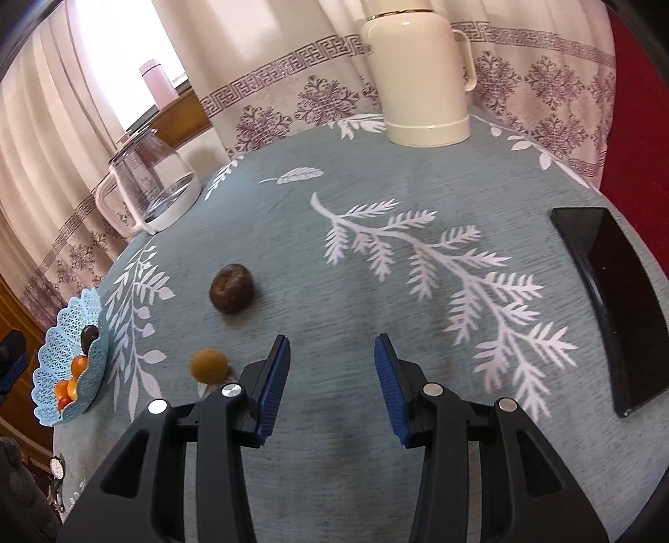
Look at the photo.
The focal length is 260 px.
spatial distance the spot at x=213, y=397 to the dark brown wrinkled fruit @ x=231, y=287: 130 mm
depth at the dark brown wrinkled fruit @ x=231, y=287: 191 mm
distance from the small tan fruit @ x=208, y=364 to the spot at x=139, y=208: 422 mm
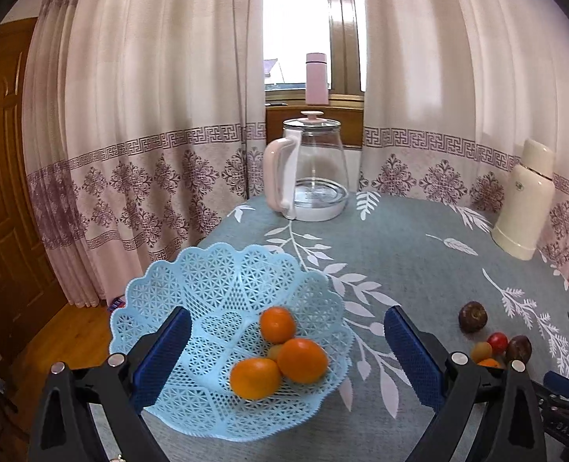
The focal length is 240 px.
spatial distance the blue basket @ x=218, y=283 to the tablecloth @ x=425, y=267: 305 mm
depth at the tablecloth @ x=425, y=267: 327 mm
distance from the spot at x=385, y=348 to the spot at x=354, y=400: 70 mm
